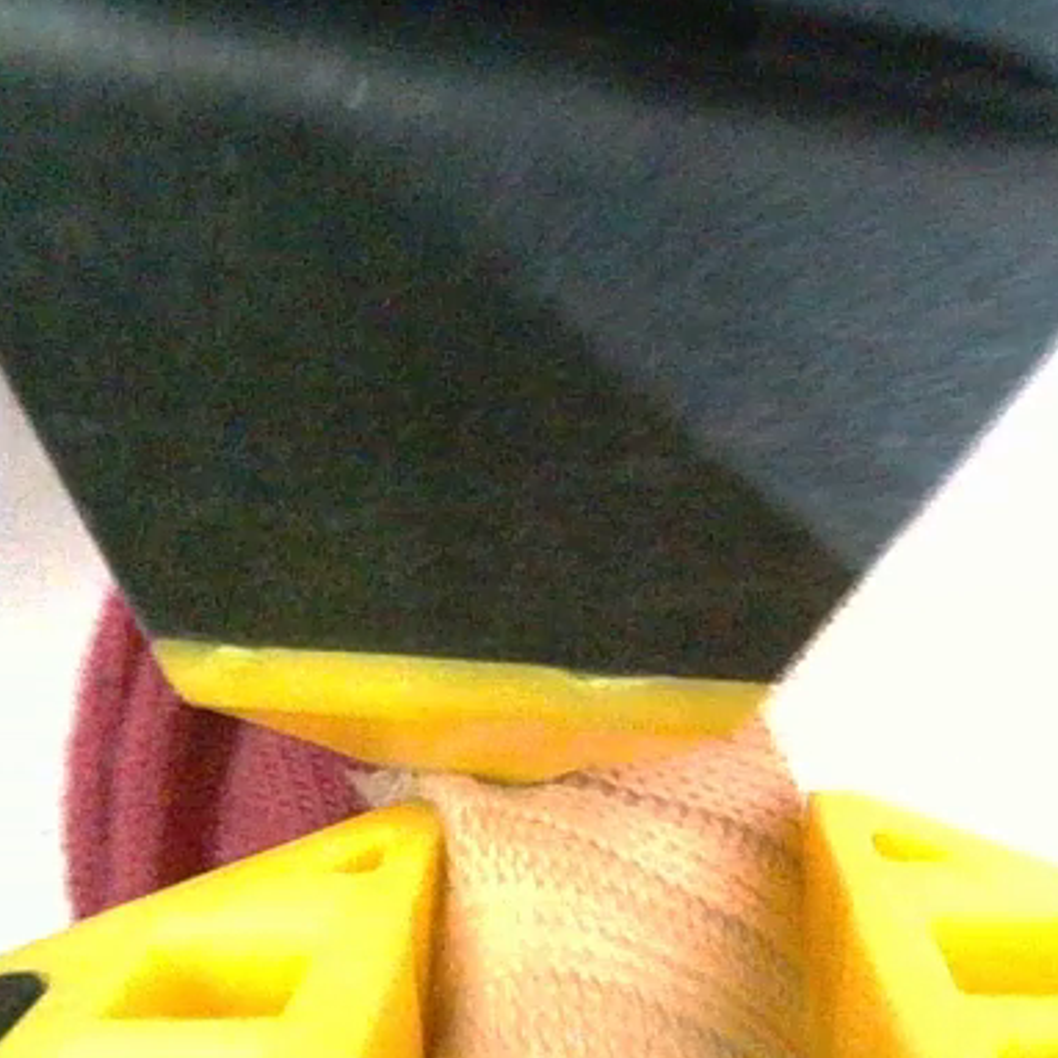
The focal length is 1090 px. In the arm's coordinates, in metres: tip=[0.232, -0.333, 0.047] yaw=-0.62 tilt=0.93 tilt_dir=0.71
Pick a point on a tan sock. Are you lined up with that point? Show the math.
Tan sock: at (620, 935)
Going straight down, the gripper lands at: (630, 855)
Offset right in the picture ≈ -0.005 m
Offset up in the picture ≈ -0.006 m
Picture right, in the arm's axes = (cos(yaw), sin(yaw)) = (cos(-0.62), sin(-0.62)) = (0.814, -0.581)
Picture up, in the arm's axes = (-sin(yaw), cos(yaw)) = (0.581, 0.814)
Move = offset right · picture right + offset up · picture up = -0.005 · (0.814, -0.581) + (-0.006) · (0.581, 0.814) = (-0.008, -0.002) m
Target = tip + move = (0.232, -0.333) + (-0.008, -0.002) = (0.224, -0.335) m
Length of the move = √((-0.008)² + (-0.002)²) = 0.008 m
Lined up (within 0.02 m)? 0.008 < 0.02, so yes
